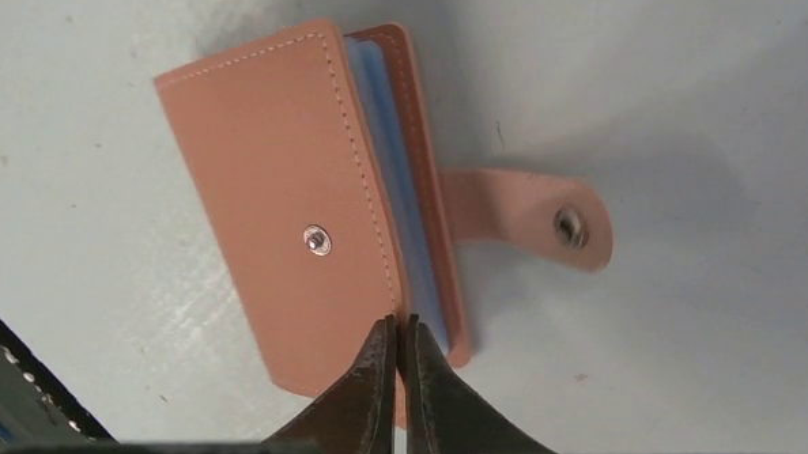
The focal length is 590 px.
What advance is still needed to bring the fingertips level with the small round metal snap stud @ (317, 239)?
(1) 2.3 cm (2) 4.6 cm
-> 1
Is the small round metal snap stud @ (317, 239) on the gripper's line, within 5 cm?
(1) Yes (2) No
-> 1
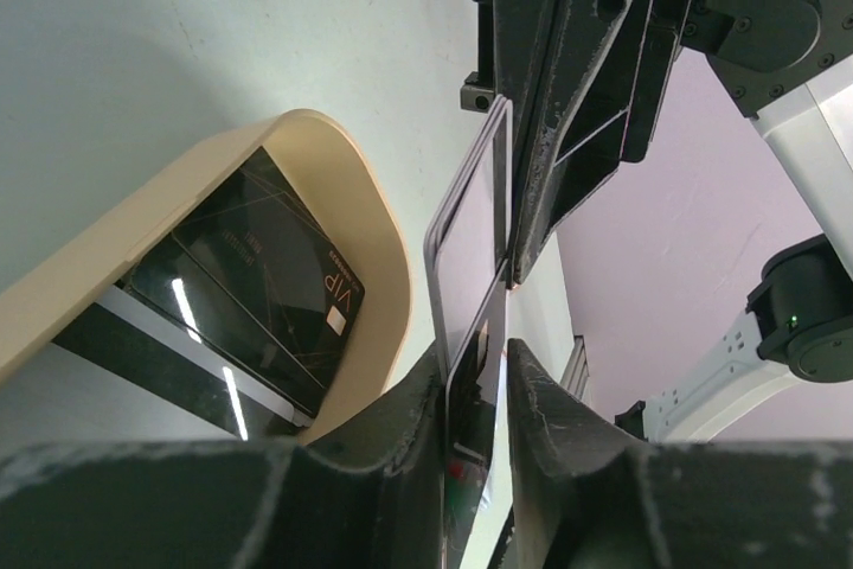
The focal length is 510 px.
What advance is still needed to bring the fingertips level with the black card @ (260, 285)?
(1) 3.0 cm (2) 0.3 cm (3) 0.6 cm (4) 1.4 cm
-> 1
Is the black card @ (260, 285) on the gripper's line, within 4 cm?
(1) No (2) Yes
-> 1
